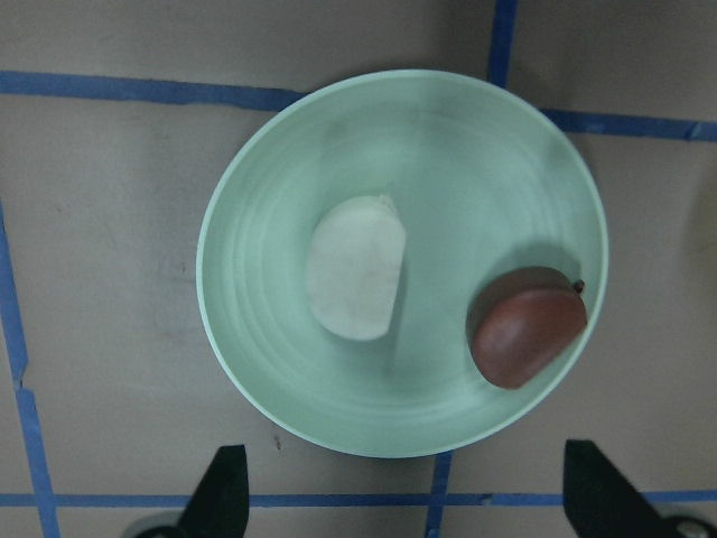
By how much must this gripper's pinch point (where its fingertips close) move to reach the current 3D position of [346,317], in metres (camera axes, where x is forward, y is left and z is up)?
(0.072, 0.019, 0.037)

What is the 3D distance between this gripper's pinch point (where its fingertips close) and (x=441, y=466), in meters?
0.180

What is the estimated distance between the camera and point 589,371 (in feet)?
1.004

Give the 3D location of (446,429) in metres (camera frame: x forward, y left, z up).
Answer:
(0.287, -0.047, -0.088)

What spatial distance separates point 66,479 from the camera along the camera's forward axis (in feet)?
1.000

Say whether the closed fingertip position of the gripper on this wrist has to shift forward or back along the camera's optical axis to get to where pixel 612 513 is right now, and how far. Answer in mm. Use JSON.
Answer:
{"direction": "back", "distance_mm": 42}

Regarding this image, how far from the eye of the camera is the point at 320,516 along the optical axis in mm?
330

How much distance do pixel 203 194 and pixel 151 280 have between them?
5.4cm

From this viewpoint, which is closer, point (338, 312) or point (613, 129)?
point (338, 312)

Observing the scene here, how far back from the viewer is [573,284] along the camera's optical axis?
0.259 metres

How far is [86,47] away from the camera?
8.87 inches

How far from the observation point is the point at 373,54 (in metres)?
0.235

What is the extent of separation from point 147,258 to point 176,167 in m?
0.049

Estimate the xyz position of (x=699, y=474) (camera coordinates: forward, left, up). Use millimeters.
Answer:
(341, -223, -135)

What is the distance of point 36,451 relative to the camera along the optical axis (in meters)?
0.296

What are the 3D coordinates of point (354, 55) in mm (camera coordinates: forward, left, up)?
(235, 3, 98)

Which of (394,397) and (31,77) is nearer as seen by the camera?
(31,77)

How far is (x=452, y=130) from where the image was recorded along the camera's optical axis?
244 mm

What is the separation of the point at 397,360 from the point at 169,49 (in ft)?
0.622

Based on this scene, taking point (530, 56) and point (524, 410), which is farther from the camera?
point (524, 410)

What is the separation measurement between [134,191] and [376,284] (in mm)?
125

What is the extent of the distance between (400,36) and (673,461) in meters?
0.311

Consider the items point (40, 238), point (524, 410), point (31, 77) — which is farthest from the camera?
point (524, 410)

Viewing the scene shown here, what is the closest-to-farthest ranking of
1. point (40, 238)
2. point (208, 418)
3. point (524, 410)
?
point (40, 238), point (524, 410), point (208, 418)

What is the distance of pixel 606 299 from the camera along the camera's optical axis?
0.290 meters

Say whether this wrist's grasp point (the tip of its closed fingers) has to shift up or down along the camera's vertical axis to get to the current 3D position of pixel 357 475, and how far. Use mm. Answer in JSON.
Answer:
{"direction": "down", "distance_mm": 69}

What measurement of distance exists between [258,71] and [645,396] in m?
0.287
